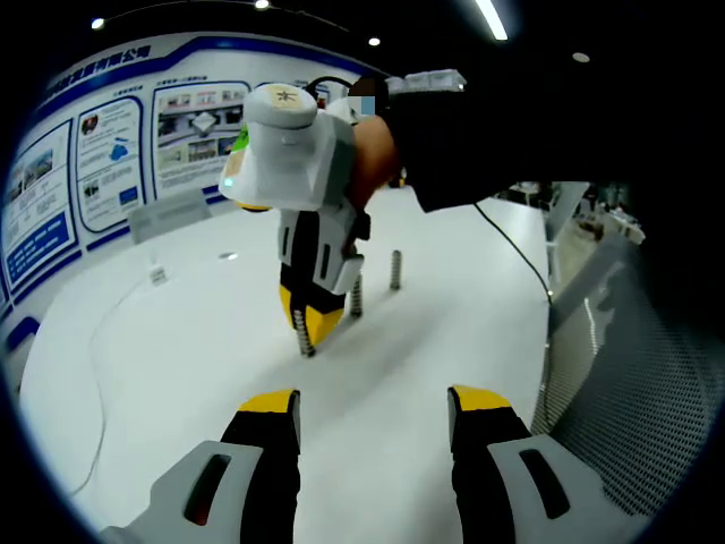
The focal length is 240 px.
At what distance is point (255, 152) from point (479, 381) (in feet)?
0.832

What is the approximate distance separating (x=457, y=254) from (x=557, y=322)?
256 millimetres

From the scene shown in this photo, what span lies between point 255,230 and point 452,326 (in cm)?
60.5

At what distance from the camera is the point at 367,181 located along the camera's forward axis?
0.512 ft

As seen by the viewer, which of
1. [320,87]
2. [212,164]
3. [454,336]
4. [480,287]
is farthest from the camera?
[320,87]

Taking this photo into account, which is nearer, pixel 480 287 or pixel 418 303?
pixel 418 303

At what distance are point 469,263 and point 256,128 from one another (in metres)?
0.438

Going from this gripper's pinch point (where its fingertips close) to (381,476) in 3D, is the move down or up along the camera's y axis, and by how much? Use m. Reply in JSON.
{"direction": "down", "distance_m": 0.080}

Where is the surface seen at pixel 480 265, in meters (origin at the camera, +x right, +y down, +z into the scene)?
(0.221, -0.025, 0.437)

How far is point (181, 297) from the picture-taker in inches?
12.51

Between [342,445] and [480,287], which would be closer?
[342,445]

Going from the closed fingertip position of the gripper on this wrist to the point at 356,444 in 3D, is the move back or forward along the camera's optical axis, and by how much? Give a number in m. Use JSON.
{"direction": "forward", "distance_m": 0.034}

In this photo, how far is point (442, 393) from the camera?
0.192 metres

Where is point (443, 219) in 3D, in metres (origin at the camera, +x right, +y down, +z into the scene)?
(0.253, -0.200, 0.769)

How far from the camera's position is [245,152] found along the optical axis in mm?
104

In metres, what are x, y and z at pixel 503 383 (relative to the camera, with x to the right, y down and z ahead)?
(0.133, 0.104, 0.194)

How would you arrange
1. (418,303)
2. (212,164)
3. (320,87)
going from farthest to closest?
(320,87)
(212,164)
(418,303)

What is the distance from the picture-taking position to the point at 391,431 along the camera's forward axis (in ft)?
0.527

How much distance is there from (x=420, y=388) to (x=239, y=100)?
2.488 meters

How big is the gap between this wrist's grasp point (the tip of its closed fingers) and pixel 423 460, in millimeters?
86

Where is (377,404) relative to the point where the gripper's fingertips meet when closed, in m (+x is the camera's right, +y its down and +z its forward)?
(0.004, 0.049, 0.070)

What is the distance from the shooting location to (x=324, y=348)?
0.801 ft

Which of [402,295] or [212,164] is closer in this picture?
[402,295]

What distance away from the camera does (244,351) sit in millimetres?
230

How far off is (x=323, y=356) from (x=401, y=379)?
82 millimetres

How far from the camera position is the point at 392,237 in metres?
0.572

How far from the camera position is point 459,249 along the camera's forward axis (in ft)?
1.673
